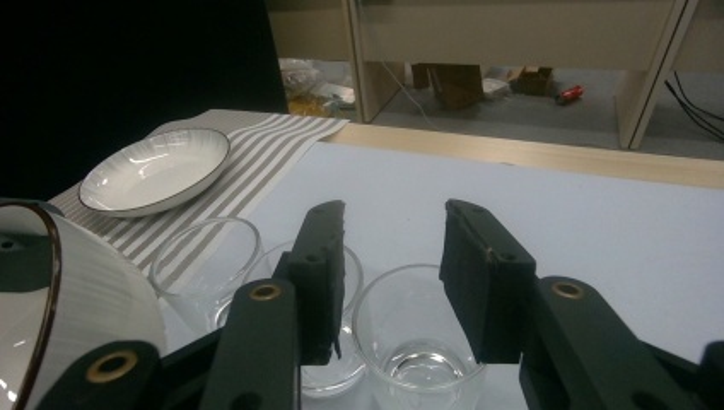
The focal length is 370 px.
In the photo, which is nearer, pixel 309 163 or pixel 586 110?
pixel 309 163

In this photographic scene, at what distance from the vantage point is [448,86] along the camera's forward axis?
1.897 metres

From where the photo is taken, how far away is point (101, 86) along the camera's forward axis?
86.1 cm

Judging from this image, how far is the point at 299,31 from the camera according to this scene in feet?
5.861

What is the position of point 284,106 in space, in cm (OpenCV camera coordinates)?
(-34.1, -43.4, 162.9)

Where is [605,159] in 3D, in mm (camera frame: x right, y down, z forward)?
(291, -55, 441)

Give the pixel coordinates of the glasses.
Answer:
[414, 330]

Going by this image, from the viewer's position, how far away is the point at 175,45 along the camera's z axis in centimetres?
105.1

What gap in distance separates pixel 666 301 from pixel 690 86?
2.190m

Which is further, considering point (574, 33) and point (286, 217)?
point (574, 33)

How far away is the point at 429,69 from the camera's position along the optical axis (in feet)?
6.452

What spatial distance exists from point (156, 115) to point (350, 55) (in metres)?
1.009

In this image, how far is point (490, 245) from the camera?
0.251ft

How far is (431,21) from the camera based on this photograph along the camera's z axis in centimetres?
152.2

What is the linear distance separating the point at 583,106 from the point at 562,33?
0.612 metres

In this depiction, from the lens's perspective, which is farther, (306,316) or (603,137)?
(603,137)

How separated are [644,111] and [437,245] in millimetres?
1532

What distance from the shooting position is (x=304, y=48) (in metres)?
1.839
